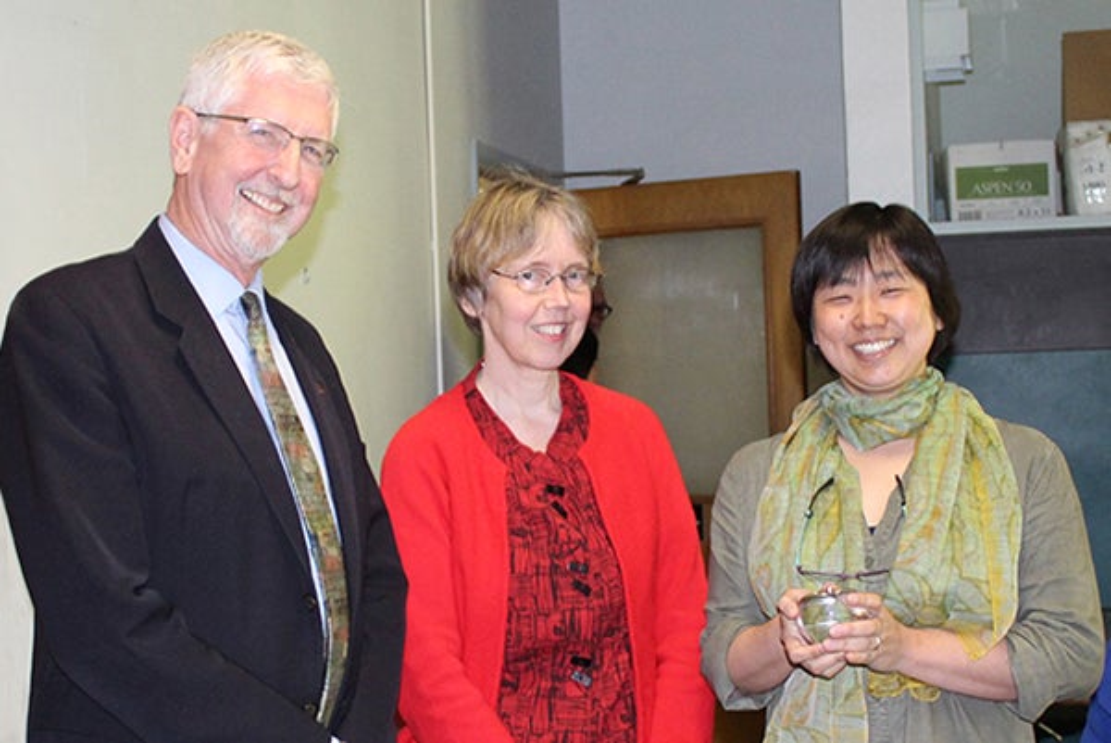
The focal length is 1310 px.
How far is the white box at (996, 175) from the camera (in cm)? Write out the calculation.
Edges: (946, 182), (1060, 182)
Physical span ≈ 30.7 cm
Apparent span = 1060 - 946 = 114 px
Distance = focal length × physical span / apparent span = 1310 × 30.7 / 114 = 352.8 cm
